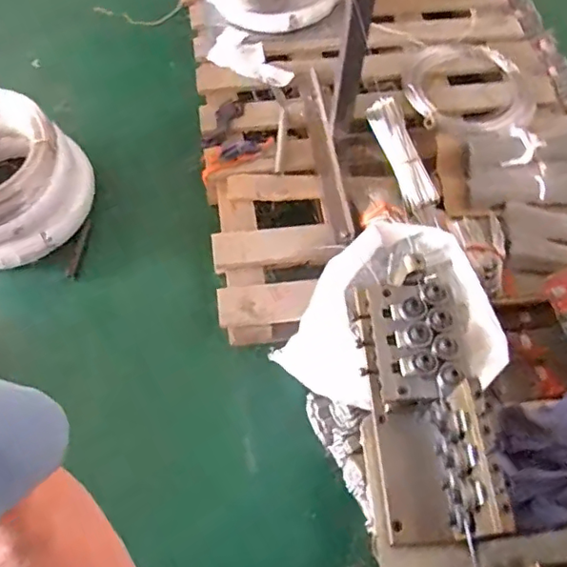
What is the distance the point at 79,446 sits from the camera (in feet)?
5.07

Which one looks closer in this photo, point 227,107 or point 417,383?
point 417,383

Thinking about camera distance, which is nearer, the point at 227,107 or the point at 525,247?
the point at 525,247

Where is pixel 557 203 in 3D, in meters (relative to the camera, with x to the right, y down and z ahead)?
(0.684, -0.200, 1.381)

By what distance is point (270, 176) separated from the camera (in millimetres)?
1450

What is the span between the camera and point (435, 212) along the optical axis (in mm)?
1387

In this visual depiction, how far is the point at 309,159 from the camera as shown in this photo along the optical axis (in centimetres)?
147.8

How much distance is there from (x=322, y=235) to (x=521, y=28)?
0.95 m

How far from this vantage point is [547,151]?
140.1cm

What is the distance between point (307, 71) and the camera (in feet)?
5.08

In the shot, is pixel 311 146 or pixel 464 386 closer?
pixel 464 386

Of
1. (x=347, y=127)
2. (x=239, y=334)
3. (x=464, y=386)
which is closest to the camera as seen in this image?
(x=464, y=386)

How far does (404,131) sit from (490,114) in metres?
0.27

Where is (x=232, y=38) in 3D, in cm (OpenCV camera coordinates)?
(-15.1, -71.7, 160.5)

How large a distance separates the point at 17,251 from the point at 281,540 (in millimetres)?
965

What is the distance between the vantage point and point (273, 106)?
1.51 meters

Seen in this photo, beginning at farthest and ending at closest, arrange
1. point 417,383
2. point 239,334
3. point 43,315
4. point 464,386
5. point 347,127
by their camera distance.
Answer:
1. point 43,315
2. point 347,127
3. point 239,334
4. point 417,383
5. point 464,386

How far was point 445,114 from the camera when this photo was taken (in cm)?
150.9

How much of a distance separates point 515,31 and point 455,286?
3.397ft

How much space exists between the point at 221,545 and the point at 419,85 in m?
1.34

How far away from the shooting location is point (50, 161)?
135.1 centimetres

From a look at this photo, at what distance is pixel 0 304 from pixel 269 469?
3.111 feet

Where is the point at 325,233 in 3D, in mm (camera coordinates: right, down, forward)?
(105, -124, 1380)
